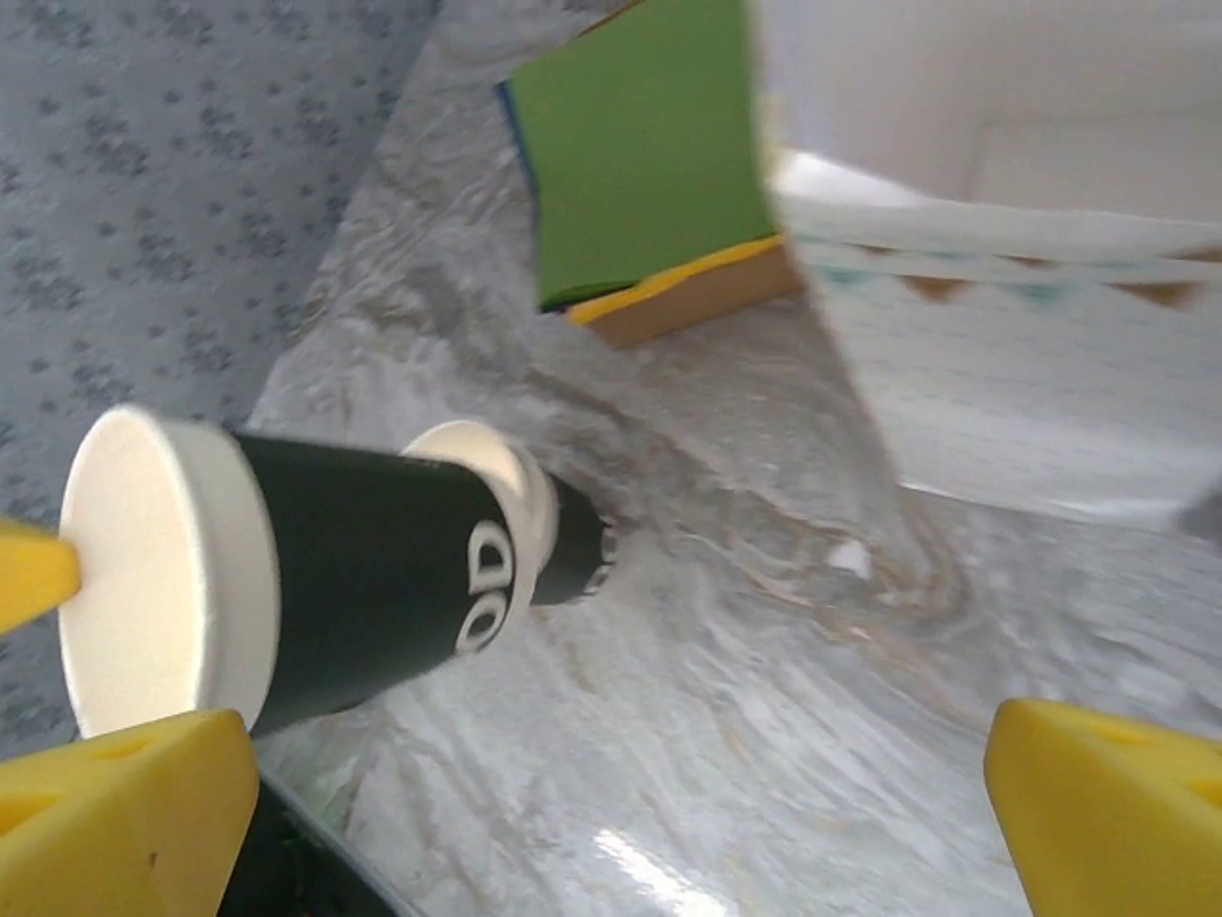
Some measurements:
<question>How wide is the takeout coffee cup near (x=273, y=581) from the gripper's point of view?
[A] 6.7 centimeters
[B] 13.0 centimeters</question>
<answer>A</answer>
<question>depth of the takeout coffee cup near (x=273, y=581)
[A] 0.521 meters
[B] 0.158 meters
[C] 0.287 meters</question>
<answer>B</answer>
